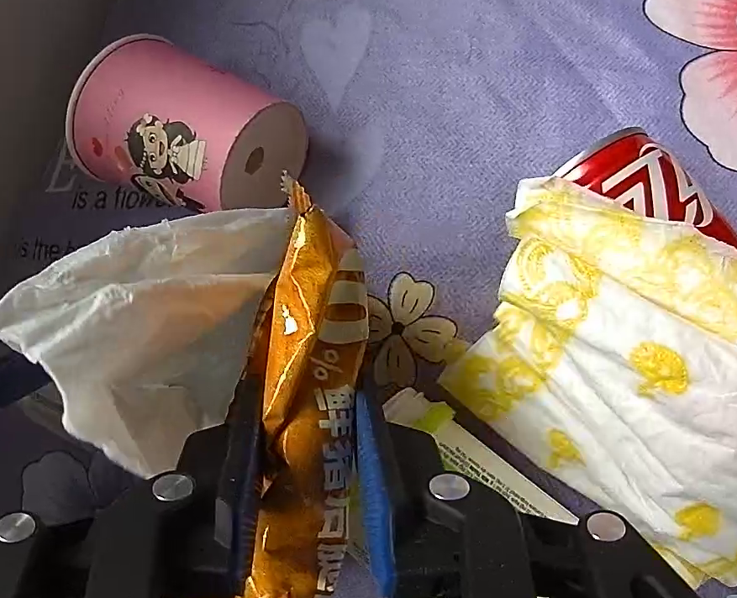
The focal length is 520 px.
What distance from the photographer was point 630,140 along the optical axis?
0.125 metres

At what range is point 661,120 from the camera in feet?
0.555

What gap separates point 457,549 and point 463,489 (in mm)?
12

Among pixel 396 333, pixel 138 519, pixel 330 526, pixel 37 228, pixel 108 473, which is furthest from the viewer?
pixel 37 228

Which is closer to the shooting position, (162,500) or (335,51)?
(162,500)

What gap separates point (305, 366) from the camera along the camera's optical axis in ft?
0.368

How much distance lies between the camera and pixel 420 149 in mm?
199

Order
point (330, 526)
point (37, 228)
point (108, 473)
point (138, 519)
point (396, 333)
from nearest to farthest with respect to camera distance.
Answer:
point (138, 519) < point (330, 526) < point (396, 333) < point (108, 473) < point (37, 228)

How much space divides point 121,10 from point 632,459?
1.253ft

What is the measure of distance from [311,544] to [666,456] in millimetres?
85

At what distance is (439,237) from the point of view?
190 mm

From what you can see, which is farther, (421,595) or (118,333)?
(118,333)

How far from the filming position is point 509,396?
0.483ft

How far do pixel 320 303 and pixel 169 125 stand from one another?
0.102m

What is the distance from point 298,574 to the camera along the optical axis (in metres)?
0.099

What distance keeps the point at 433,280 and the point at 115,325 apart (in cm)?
11.3

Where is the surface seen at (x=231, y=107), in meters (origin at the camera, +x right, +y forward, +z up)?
(-0.047, 0.168, 0.067)

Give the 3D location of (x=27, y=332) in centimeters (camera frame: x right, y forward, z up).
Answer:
(-8.3, 10.7, -1.0)

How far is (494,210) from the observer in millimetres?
185

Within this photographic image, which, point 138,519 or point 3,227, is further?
point 3,227

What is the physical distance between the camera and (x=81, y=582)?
60 mm

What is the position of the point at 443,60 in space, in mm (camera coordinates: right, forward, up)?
(34, 203, 101)

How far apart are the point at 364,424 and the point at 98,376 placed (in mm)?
64
